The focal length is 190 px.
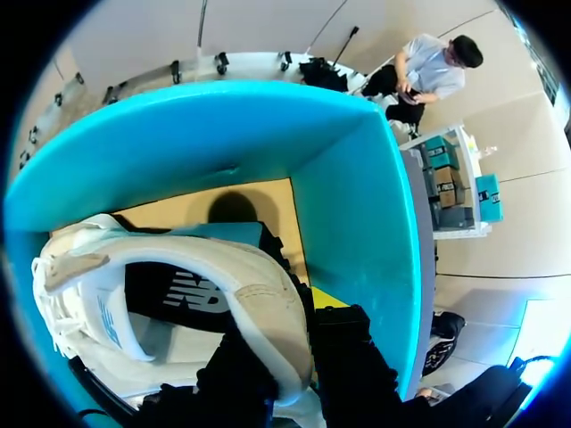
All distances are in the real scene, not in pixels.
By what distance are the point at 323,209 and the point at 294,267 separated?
0.080 m

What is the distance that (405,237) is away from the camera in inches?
3.40

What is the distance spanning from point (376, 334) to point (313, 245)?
0.333 ft

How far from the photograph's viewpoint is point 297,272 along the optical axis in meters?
0.202

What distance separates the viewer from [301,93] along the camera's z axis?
0.066m

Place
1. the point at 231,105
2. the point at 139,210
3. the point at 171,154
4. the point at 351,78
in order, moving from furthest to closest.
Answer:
1. the point at 351,78
2. the point at 139,210
3. the point at 171,154
4. the point at 231,105

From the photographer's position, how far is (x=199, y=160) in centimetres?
10.2

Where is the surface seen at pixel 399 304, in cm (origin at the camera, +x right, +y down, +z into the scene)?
(6.1, 5.1, 9.3)

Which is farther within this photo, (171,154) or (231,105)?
(171,154)

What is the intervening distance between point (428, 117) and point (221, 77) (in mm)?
1987

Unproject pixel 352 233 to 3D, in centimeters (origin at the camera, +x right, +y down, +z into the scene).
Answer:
(3.7, 0.9, 12.5)

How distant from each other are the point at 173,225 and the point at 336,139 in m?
0.163

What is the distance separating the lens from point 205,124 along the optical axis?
68 millimetres

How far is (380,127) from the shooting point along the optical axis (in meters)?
0.085

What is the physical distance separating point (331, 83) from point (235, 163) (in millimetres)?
1459

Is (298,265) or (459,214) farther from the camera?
(459,214)

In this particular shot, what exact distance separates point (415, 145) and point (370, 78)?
0.638m

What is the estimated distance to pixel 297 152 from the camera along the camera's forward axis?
0.133m

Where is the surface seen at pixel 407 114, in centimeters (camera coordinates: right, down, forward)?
(70.5, -67.8, 92.6)

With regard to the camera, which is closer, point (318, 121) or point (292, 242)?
point (318, 121)

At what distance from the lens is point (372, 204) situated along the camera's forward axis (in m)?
0.104

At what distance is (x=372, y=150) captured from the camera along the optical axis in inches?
3.71

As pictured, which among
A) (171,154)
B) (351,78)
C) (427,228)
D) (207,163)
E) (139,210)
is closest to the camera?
(171,154)
